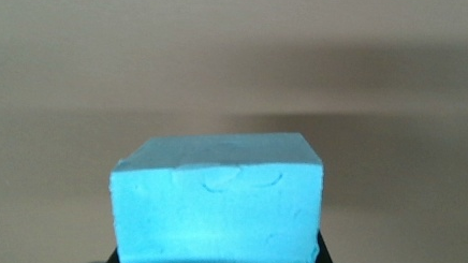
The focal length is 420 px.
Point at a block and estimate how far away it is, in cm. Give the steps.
Position in the image: (216, 213)
Endpoints: (117, 239), (316, 239)
Span in the image = 316 − 117 = 199 px
Actual span ≈ 5.8 cm
Distance = focal length × actual span / span in the image = 420 × 5.8 / 199 = 12.2 cm
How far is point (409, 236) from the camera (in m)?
0.29
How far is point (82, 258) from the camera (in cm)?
32.1
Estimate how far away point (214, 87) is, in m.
0.27
